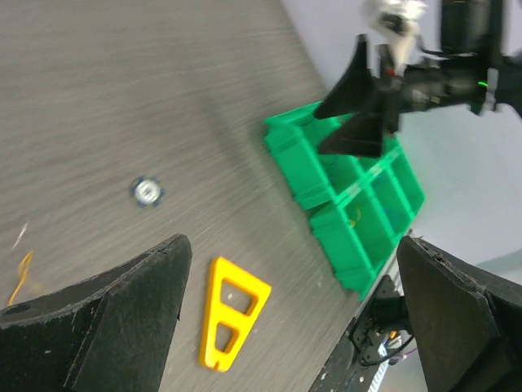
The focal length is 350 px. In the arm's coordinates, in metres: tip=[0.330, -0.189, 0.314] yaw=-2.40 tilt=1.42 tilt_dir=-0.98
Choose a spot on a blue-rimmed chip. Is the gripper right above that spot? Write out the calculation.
Blue-rimmed chip: pixel (146, 188)
Spot straight below the gripper: (77, 319)
Offset right in the picture ≈ 0.033 m
Offset up in the picture ≈ 0.156 m
Picture right, in the arm's axes = (cos(yaw), sin(yaw)) = (cos(-2.40), sin(-2.40)) = (-0.737, -0.675)
Picture up, in the arm's axes = (-sin(yaw), cos(yaw)) = (0.675, -0.737)
Move = offset right × picture right + offset up × picture up = 0.033 × (-0.737, -0.675) + 0.156 × (0.675, -0.737) = (0.081, -0.137) m
Goal = tip + move = (0.330, -0.189) + (0.081, -0.137) = (0.411, -0.326) m
Distance to move = √(0.081² + (-0.137)²) = 0.159 m
Lined up (within 0.02 m)? 0.159 ≥ 0.02, so no
